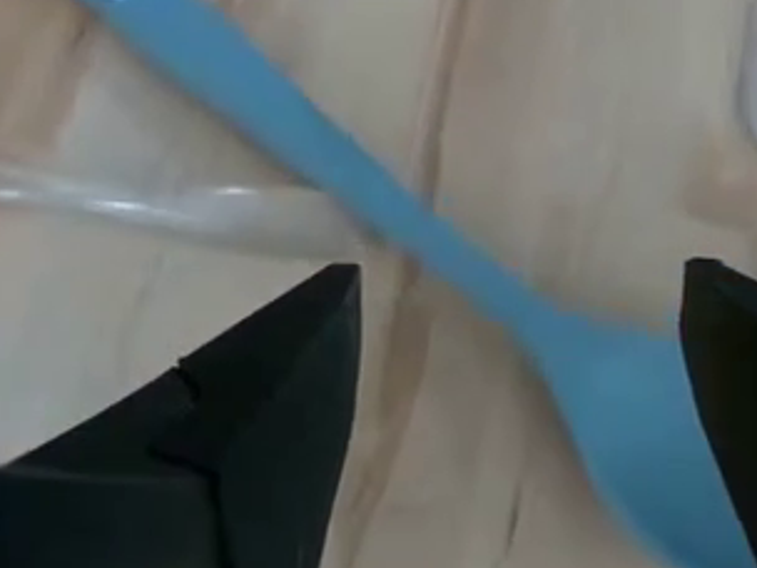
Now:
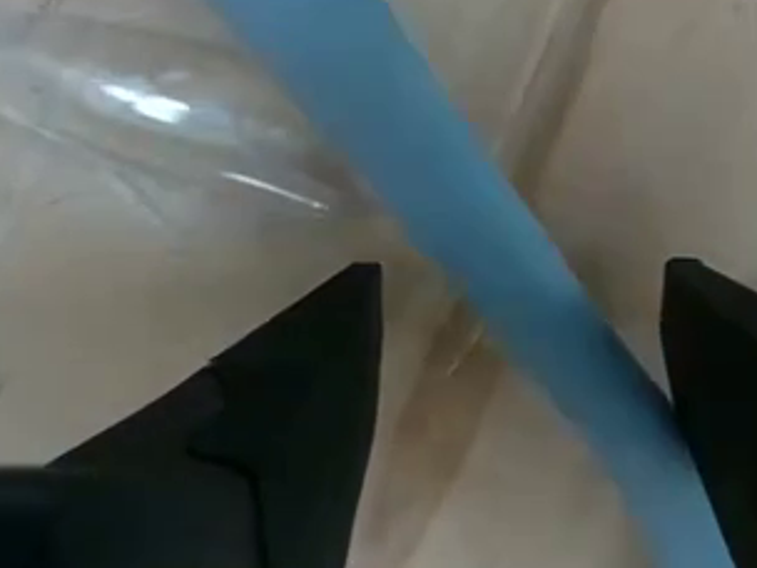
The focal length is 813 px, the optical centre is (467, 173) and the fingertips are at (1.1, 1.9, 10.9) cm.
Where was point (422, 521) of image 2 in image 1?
[410, 399]
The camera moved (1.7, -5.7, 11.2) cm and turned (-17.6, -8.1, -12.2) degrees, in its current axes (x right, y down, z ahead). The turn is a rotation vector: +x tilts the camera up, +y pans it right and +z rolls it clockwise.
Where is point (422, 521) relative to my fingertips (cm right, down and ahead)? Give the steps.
Same point in image 1: (410, 399)
Lens distortion: small
With the camera's turn undone = (410, 399) rotated by (17.6, 8.1, 12.2) degrees = (506, 141)
Parallax in y = 141 - 521 = -380 px
Pixels from centre = 141 - 173 = -32 px
Depth = (focal length * move down - pixels from centre * move ahead) / parallax = (813 * (-5.7) - (-32) * 11.2) / (-380) = (-4634.1 - (-358.4)) / (-380) = -4275.7 / (-380) = 11.3 cm
Right of the camera = (x - centre x) * depth / focal length = (422 - 467) * 11.3 / 813 = -0.6 cm
Down from the camera = (y - centre y) * depth / focal length = (521 - 173) * 11.3 / 813 = 4.8 cm
From the fingertips = (right, down, depth) - fingertips = (-0.6, 4.8, 11.3) - (1.1, 1.9, 10.9) = (-1.7, 2.9, 0.4) cm
Between the fingers? no
